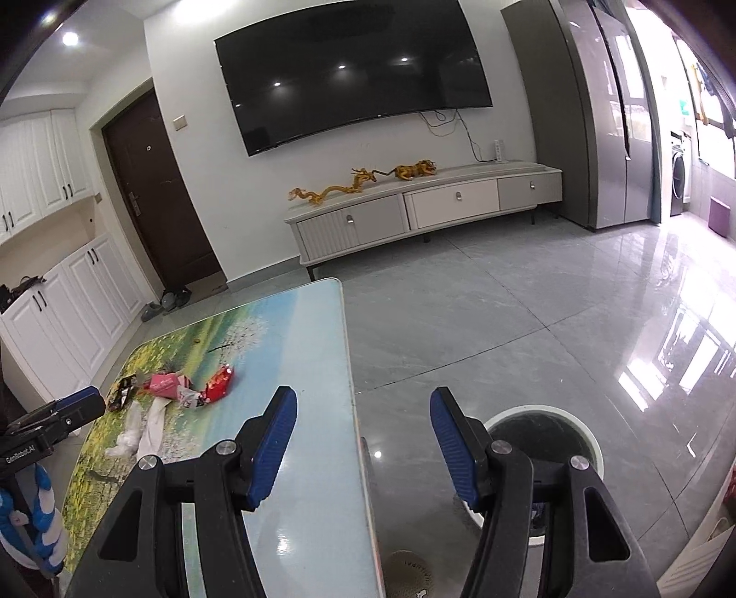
* **3D distance between point (x=370, y=345) and the red wrapper at pixel (x=220, y=381) (mm):** 752
* **3D distance between point (x=153, y=355) and point (x=366, y=489) (mm):** 556
* **3D distance between the glossy tiled floor at pixel (x=506, y=322) and point (x=405, y=499) (mm):** 723
* **3D distance between point (x=364, y=296) and point (x=175, y=284) (mm):** 2121
